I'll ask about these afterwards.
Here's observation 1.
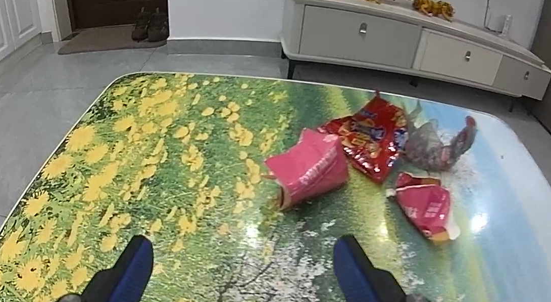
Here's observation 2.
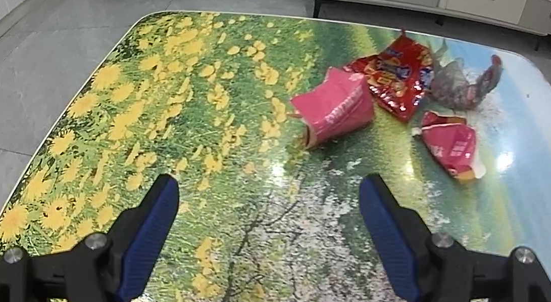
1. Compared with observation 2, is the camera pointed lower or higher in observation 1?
Higher.
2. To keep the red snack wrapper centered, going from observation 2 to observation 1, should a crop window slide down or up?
Down.
